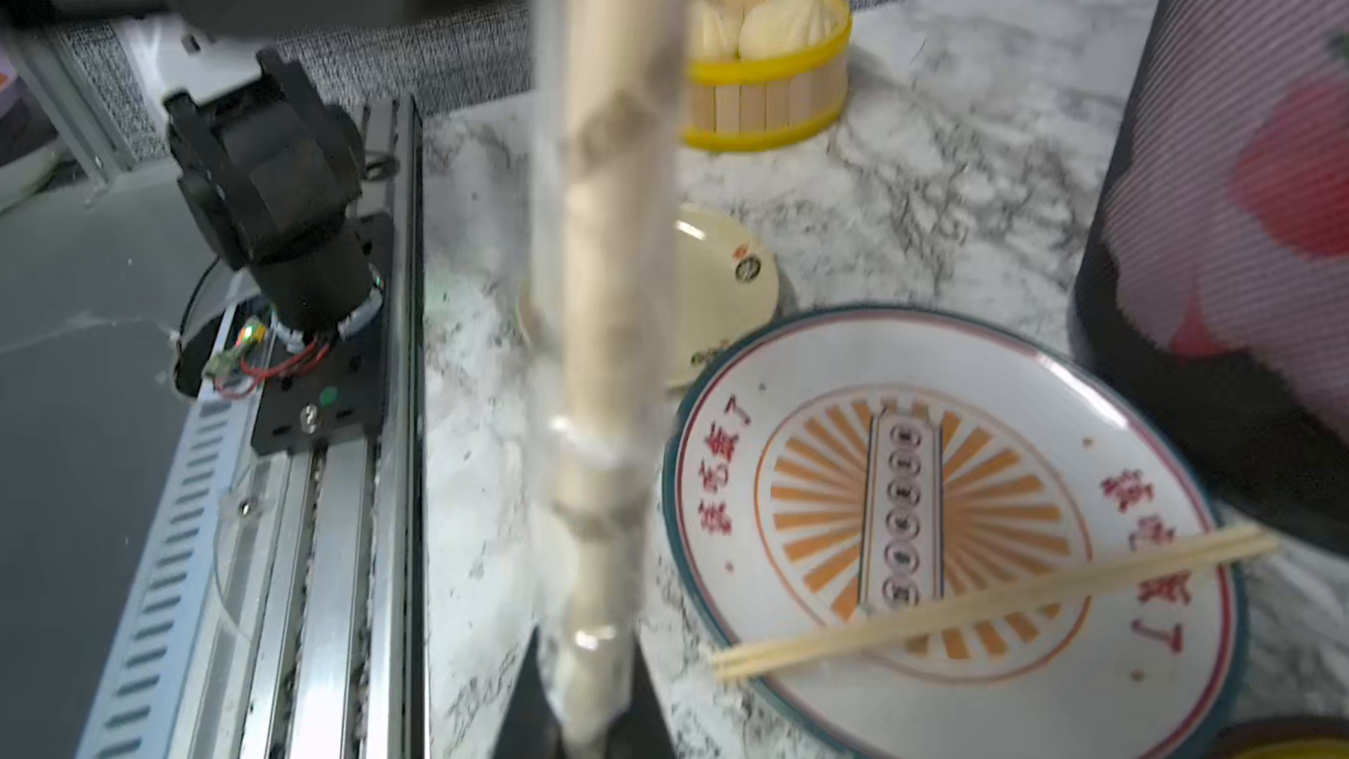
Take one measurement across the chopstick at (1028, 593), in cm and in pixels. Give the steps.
Actual span ≈ 19.7 cm
Edges: (715, 669), (1273, 534)
Span in the image = sqrt((1273 - 715)^2 + (669 - 534)^2) = 574 px
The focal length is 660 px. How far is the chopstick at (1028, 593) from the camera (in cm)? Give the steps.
Depth = focal length * actual span / span in the image = 660 * 19.7 / 574 = 22.7 cm
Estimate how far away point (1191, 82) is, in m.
0.230
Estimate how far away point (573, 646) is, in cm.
6.7
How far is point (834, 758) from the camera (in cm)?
22.5
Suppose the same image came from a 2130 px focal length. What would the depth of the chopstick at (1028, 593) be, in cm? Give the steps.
Depth = focal length * actual span / span in the image = 2130 * 19.7 / 574 = 73.1 cm
